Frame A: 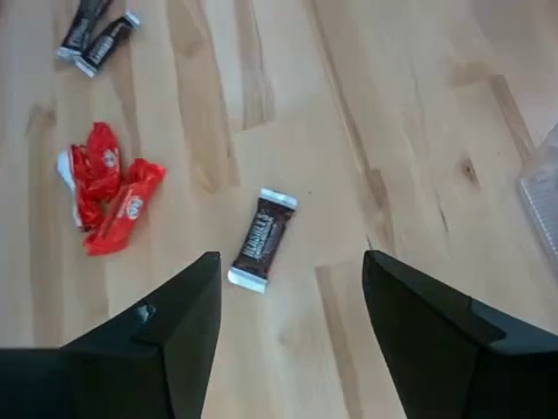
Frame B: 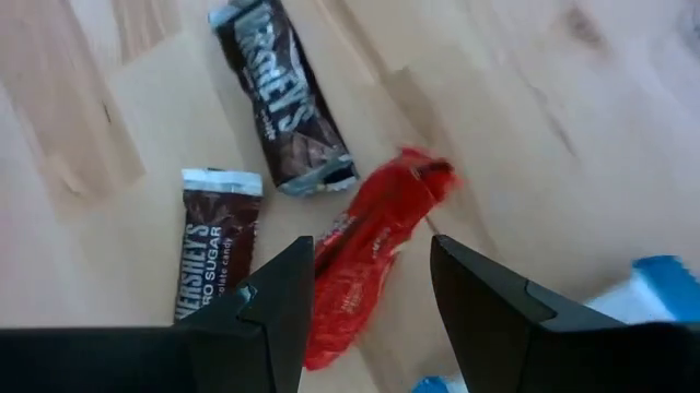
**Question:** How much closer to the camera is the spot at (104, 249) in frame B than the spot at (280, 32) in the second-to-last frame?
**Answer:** 201 millimetres.

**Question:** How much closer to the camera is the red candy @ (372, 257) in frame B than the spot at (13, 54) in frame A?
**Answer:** 297 millimetres.

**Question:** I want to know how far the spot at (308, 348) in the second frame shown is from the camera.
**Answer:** Roughly 107 millimetres.

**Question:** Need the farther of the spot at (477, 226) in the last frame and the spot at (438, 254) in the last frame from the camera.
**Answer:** The spot at (477, 226) in the last frame.

